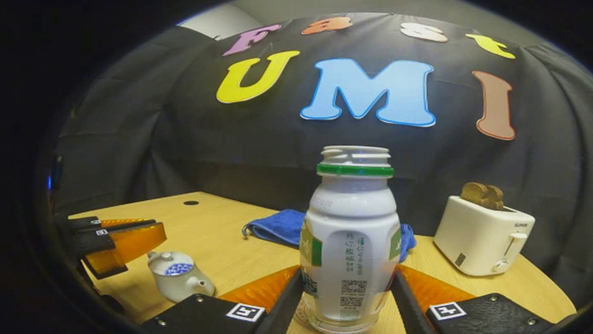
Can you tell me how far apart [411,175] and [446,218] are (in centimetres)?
15.6

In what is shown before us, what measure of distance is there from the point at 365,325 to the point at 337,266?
74 millimetres

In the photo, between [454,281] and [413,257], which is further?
[413,257]

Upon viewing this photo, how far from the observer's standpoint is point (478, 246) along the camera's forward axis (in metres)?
0.215

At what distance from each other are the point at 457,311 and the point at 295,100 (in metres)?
0.644

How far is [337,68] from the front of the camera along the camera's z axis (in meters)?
0.548

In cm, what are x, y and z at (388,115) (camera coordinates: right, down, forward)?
(23.0, -16.4, 49.2)

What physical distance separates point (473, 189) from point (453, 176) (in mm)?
125

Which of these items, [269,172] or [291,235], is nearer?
[291,235]

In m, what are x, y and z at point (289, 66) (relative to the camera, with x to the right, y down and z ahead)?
(-0.035, -0.382, 0.620)

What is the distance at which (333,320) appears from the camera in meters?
0.102

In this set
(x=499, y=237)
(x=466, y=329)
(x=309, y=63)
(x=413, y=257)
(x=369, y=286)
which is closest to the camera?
(x=466, y=329)

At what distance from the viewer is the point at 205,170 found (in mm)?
757

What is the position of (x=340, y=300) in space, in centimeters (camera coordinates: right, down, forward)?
(2.4, 9.0, 9.7)

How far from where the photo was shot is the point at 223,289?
0.212 meters

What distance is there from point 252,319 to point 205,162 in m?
0.779

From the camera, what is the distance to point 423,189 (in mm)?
459

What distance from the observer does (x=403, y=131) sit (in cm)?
47.8

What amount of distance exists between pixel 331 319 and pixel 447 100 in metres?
0.594

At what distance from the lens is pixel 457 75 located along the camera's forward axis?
402mm

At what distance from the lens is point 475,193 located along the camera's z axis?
292 mm

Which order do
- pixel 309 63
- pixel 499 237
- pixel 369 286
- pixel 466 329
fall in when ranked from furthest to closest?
pixel 309 63 > pixel 499 237 > pixel 369 286 > pixel 466 329

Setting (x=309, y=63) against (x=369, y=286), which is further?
(x=309, y=63)
